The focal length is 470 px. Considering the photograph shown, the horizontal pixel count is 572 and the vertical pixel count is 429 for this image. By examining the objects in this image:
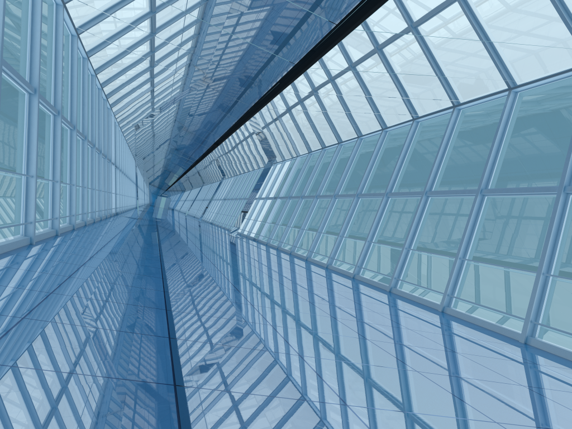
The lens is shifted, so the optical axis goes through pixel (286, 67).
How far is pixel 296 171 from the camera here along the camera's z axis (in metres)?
40.4

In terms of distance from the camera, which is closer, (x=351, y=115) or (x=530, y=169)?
(x=351, y=115)

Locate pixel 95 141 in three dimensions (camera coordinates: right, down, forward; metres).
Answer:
(-6.06, 2.36, 15.01)

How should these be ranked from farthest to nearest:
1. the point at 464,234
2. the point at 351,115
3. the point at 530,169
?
1. the point at 530,169
2. the point at 351,115
3. the point at 464,234

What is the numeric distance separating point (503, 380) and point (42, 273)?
4522 millimetres

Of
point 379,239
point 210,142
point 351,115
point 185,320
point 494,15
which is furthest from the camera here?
point 379,239

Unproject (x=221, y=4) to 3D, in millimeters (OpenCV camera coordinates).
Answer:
(-971, -938, 7115)

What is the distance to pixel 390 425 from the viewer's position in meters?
2.58

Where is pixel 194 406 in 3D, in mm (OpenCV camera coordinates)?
(-454, 1675, 2336)

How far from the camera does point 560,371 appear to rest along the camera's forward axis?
5001 mm

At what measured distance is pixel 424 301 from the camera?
8.97 m

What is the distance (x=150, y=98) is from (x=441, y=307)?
10792mm

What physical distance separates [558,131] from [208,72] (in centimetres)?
4648

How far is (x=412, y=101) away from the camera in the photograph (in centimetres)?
1115

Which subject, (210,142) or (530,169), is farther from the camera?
(530,169)

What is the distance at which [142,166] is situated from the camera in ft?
135

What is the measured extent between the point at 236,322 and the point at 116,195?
21.6 metres

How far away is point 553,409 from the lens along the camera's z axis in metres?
3.50

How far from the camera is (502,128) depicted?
9.69 metres

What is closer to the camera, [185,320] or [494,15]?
[185,320]

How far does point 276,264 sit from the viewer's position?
1169cm

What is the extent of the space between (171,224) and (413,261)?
19.8 m

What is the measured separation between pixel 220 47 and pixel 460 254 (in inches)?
229
